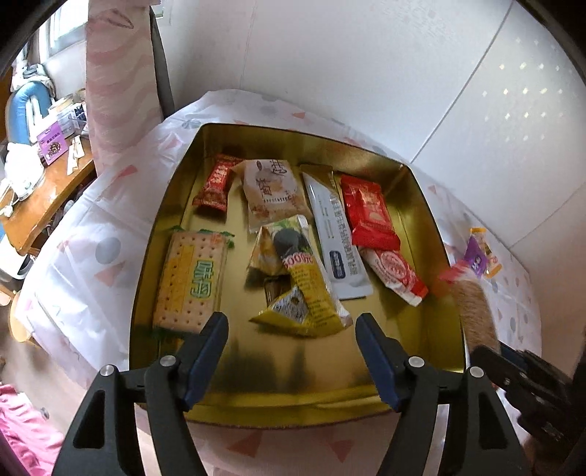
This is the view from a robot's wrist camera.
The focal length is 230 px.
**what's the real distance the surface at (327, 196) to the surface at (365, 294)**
0.117 m

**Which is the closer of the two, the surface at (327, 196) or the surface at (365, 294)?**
the surface at (365, 294)

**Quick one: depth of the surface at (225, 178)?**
0.227 m

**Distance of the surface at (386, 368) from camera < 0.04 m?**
no

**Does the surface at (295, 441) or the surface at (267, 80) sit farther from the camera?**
the surface at (267, 80)

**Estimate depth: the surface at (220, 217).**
0.222 m

